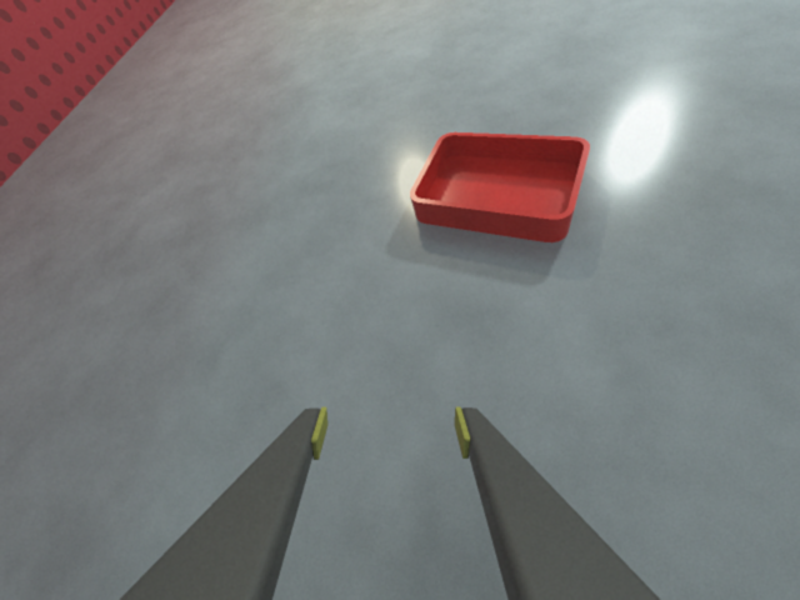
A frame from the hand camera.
Input: In gripper-forward terms, how far away is the spot at (x=334, y=504) from the tips? Use a full sentence.
Output: The forward distance from the fingertips along the approach axis to the spot at (x=334, y=504) is 4.4 centimeters.
Input: Where is the tray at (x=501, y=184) left-right relative to the gripper fingers, and how far? Use a full sentence.
Output: The off-center distance of the tray from the gripper centerline is 8.6 centimeters to the right.
Input: left or right to line up w/ the spot at (x=281, y=159)? Use a full sentence.
Output: Relative to the gripper, the spot at (x=281, y=159) is on the left.
Input: Vertically, in the tool's frame, how far is it from the tool tip's line to the tray? Use a full sentence.
Output: For the arm to point straight at the tray, its up/down shift in the gripper's own frame is 6.8 centimeters up.
Input: How far above or below the gripper's pointing line is the spot at (x=334, y=504) in the wrist camera image? Use a full sentence.
Output: In the wrist view, the vertical jog that puts the tool tip in line with the spot at (x=334, y=504) is 9.0 centimeters down.
Input: How far apart are the jaw tips and the spot at (x=590, y=328)? Use a full sentence.
Output: Distance from the claw tips to the spot at (x=590, y=328) is estimated at 14.3 centimeters.
